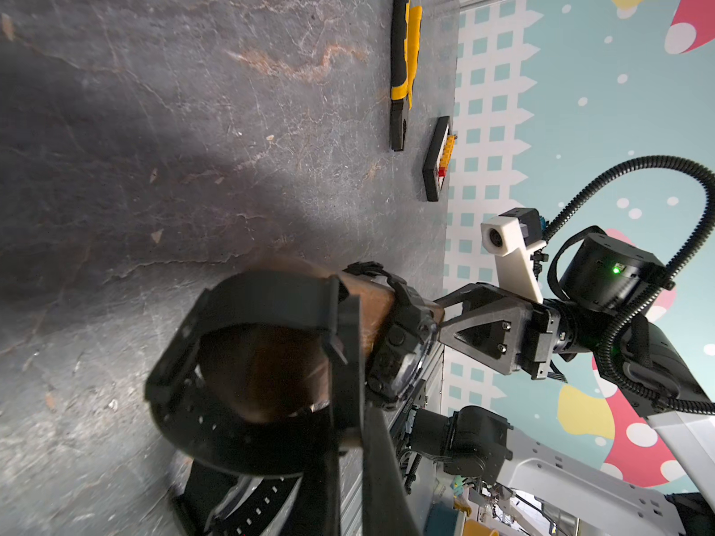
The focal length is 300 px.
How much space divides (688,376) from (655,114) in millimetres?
502

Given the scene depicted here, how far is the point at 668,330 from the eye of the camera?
592mm

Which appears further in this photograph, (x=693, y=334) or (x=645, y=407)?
(x=693, y=334)

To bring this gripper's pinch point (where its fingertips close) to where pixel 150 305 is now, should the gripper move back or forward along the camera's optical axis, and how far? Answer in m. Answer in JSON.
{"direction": "forward", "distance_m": 0.033}

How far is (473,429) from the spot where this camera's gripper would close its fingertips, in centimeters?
43.4

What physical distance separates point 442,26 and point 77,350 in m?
0.651

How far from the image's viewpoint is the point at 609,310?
11.93 inches

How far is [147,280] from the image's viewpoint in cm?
12.7

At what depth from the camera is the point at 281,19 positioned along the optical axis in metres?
0.182

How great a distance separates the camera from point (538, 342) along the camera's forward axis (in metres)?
0.283

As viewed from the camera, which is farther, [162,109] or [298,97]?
[298,97]

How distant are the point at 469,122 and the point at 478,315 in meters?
0.562

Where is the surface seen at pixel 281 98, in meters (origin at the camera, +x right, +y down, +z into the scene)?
(-0.049, -0.103, 0.189)

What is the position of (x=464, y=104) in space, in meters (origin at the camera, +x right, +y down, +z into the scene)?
(0.249, -0.358, 0.700)

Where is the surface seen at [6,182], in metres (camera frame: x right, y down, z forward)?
(-0.108, -0.025, 0.088)

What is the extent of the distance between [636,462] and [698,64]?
0.712 metres

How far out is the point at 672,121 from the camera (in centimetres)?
55.1

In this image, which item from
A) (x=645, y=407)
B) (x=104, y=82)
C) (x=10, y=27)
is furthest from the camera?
(x=645, y=407)

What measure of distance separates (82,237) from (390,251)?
318mm

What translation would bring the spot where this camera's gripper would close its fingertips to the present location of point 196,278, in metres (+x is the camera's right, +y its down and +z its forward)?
(-0.078, -0.043, 0.052)

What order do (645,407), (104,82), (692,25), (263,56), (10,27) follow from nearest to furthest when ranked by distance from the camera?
1. (10,27)
2. (104,82)
3. (263,56)
4. (645,407)
5. (692,25)

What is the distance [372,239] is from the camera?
1.103 feet

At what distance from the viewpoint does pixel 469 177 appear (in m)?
0.715

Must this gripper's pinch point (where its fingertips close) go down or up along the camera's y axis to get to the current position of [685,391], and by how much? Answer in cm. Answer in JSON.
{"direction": "down", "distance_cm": 6.2}

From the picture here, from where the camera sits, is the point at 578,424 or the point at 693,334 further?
the point at 578,424

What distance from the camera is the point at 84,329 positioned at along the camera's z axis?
0.110 metres

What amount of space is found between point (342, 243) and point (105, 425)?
0.198m
